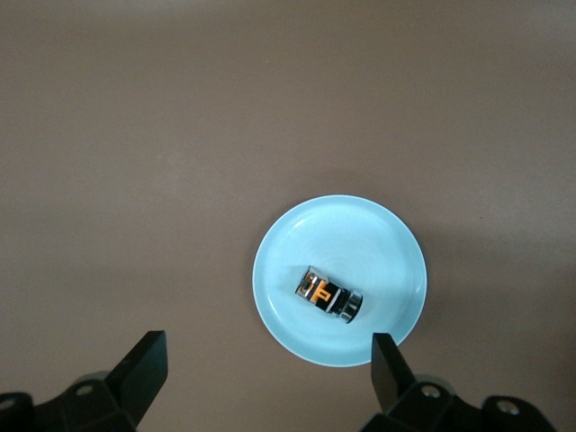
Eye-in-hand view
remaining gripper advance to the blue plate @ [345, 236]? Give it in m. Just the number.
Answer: 0.225
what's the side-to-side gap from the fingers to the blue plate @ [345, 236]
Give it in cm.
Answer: right by 7.0
